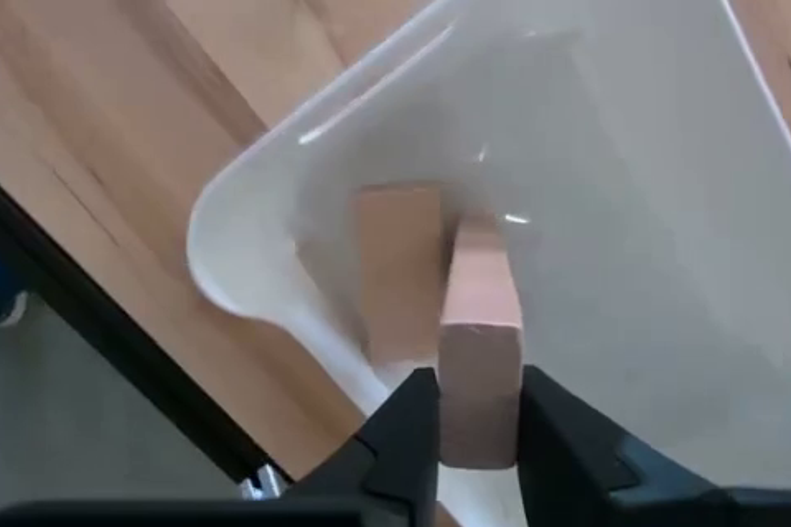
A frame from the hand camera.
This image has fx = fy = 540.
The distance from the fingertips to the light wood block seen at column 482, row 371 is 1.9 centimetres.
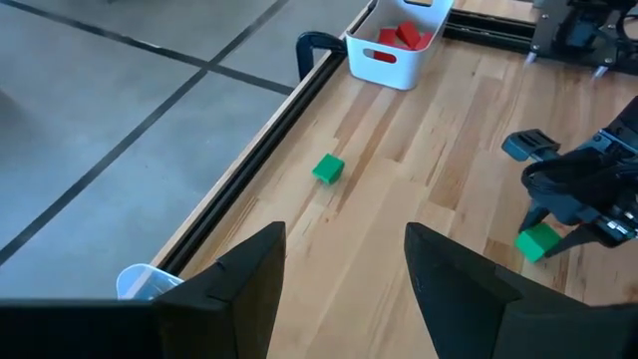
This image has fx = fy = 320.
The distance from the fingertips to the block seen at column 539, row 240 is 34.5 centimetres.
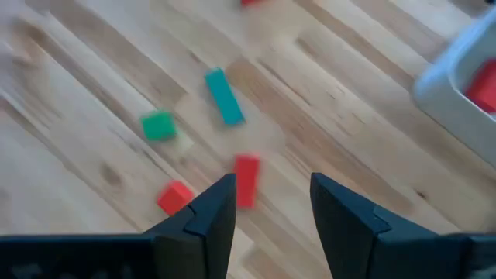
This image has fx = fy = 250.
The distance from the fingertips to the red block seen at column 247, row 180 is 20.5 centimetres.
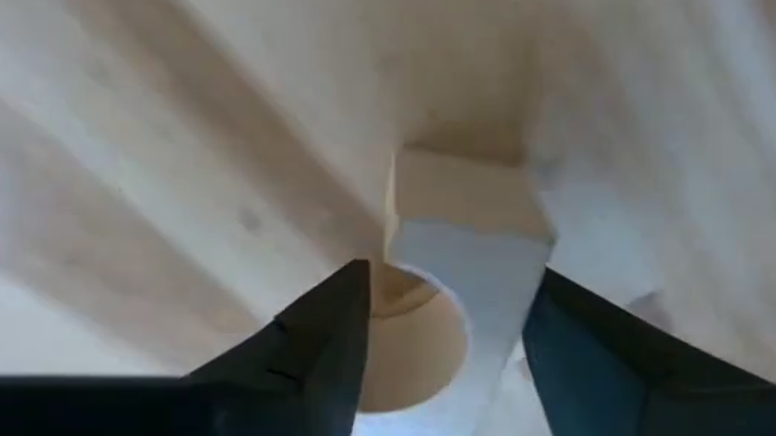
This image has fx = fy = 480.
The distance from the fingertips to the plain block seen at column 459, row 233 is 3.3 centimetres.
